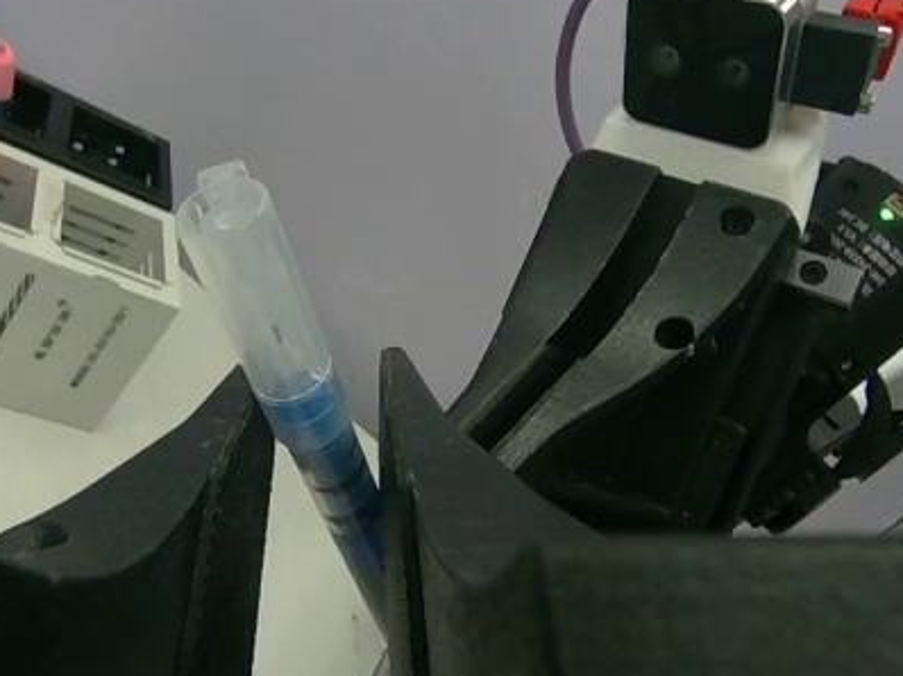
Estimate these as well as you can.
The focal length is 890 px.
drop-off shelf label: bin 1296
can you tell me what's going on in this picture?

a close-up from a robot's wrist shows dark gripper jaws at the bottom, with another black robot gripper on the right and a pale box with slots on the left, against a plain greyish wall.

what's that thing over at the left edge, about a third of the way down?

it's a white and black box with rectangular openings, which looks like a power strip or some kind of socket unit.

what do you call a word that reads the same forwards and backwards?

it's called a palindrome, like 'level'.

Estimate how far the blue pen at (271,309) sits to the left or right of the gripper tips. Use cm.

left 0.3

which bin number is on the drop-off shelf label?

the label says bin 1296.

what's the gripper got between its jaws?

a blue pen with a clear cap

